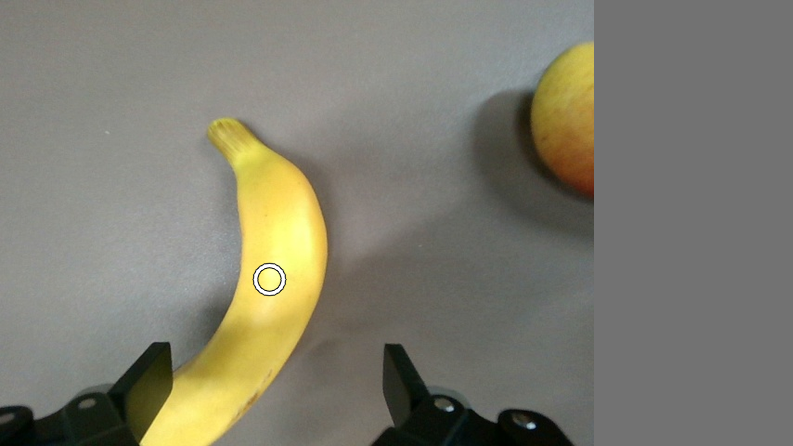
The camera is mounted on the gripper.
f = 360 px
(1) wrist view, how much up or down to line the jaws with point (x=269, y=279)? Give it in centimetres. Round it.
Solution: 4 centimetres up.
